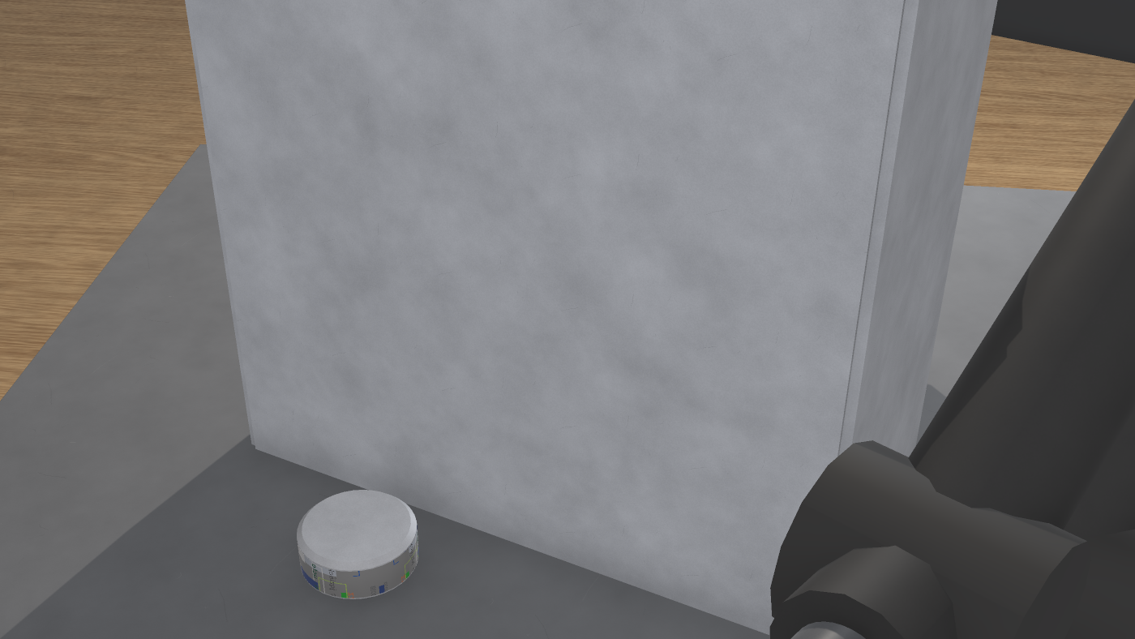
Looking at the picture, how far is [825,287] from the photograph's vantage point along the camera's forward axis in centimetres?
77.1

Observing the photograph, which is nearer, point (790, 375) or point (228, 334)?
point (790, 375)

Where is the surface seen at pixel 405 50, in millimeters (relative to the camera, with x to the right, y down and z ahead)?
(-99, -164, 828)

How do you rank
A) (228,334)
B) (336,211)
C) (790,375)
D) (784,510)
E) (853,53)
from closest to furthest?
(853,53), (790,375), (784,510), (336,211), (228,334)

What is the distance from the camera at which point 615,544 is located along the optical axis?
95.2cm

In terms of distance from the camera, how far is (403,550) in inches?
37.32

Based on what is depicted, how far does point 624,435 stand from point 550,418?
5.6 cm

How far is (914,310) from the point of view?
0.904 m

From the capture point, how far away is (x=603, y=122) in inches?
30.98

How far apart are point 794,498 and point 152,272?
2.424 ft

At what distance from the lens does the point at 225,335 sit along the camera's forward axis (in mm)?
1232

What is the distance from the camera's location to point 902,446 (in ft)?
3.337

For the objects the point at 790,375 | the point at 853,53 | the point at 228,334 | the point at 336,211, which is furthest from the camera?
the point at 228,334

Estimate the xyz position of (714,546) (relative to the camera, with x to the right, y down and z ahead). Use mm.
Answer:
(99, 152, 909)

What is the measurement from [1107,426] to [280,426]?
672 mm

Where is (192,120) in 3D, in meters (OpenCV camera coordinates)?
(-0.952, -0.505, 3.443)

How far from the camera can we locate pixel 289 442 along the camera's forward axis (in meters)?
1.069

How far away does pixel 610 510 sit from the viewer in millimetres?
939

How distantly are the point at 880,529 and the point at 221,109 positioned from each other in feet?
1.876

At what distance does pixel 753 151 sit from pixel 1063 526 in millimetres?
278

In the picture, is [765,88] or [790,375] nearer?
[765,88]

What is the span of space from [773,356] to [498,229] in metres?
0.191
